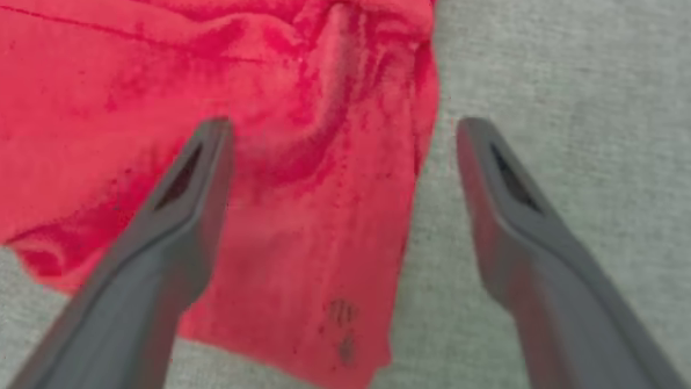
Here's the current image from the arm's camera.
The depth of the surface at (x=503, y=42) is 142 mm.
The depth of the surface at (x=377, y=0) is 129 mm.
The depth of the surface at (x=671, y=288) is 138 mm.
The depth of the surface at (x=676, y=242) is 139 mm.
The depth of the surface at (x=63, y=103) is 135 mm.
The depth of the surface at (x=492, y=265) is 90 mm.
